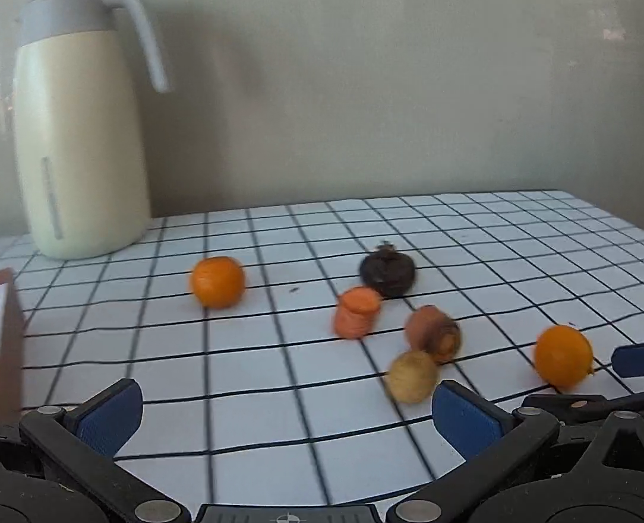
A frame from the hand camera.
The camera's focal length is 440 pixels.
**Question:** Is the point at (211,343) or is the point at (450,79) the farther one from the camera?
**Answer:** the point at (450,79)

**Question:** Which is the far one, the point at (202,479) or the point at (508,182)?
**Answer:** the point at (508,182)

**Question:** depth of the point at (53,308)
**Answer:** 30.3 centimeters

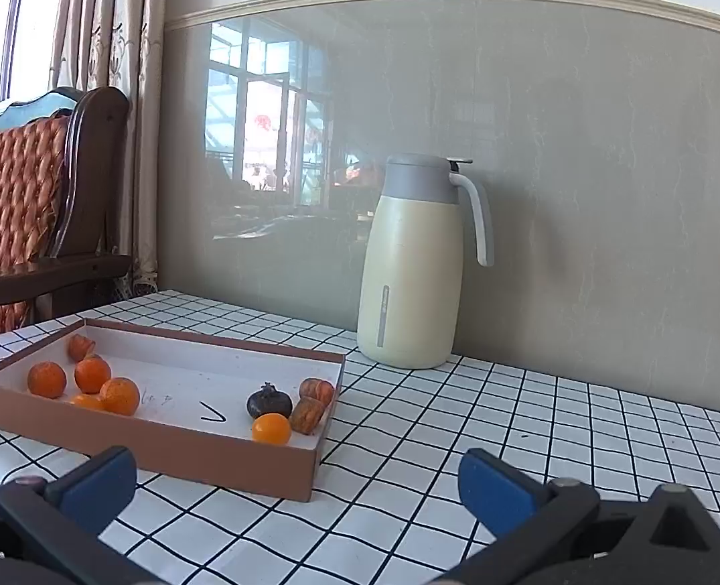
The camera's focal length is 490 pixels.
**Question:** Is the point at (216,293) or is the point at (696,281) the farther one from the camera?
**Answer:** the point at (216,293)

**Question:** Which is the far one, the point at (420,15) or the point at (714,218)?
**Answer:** the point at (420,15)

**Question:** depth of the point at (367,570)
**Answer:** 28.3 centimeters

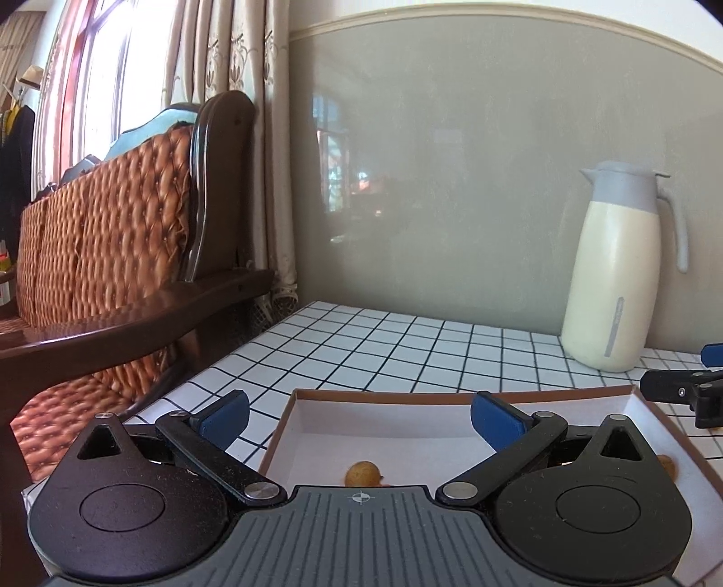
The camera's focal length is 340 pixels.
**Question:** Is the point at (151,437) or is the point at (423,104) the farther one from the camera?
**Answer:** the point at (423,104)

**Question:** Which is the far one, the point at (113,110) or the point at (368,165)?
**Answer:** the point at (113,110)

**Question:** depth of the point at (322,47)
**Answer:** 50.1 centimeters

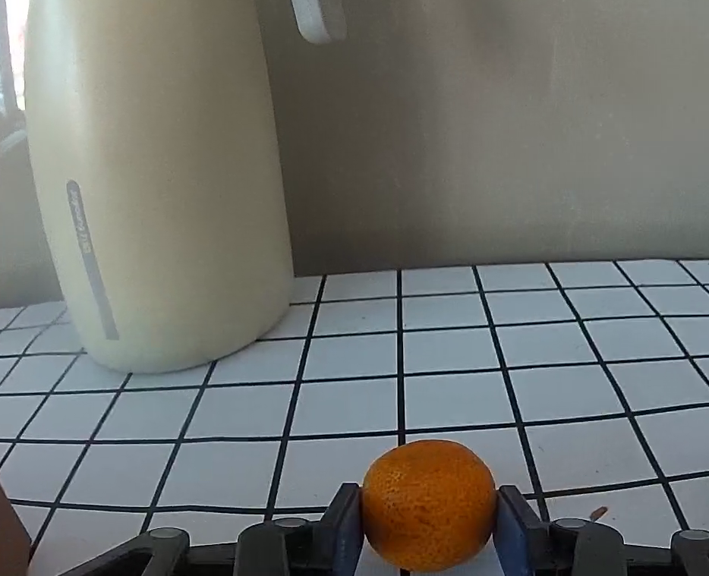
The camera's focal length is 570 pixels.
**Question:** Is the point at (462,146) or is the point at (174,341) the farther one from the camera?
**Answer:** the point at (462,146)

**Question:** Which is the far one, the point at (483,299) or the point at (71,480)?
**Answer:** the point at (483,299)

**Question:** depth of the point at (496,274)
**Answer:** 34.4 centimeters

